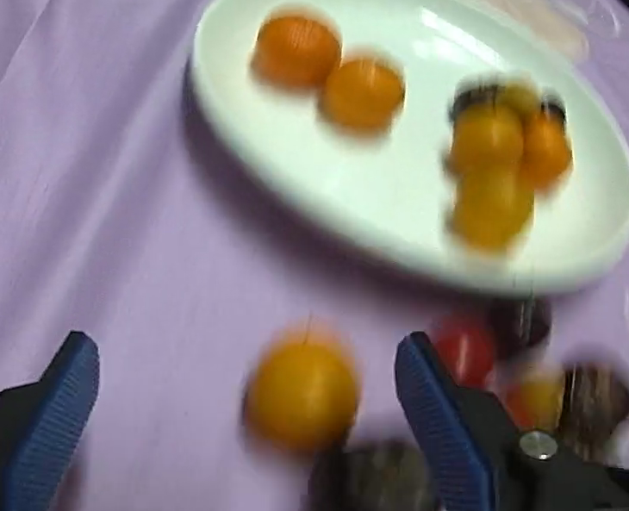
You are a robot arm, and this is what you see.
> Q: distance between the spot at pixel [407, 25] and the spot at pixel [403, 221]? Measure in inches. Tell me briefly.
Estimated: 7.0 inches.
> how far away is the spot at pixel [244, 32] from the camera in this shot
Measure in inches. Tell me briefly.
About 10.7 inches.
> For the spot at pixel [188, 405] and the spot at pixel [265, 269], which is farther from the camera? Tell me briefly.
The spot at pixel [265, 269], it's more distant.
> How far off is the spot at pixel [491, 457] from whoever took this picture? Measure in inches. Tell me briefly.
I'd say 3.2 inches.
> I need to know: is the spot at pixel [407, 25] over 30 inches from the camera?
no
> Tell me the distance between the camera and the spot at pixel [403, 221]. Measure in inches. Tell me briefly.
The spot at pixel [403, 221] sits about 9.2 inches away.
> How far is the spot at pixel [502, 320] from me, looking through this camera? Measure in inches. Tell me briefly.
It's roughly 7.7 inches from the lens.
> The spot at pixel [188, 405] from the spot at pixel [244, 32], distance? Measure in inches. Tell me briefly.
Best guess: 8.0 inches.
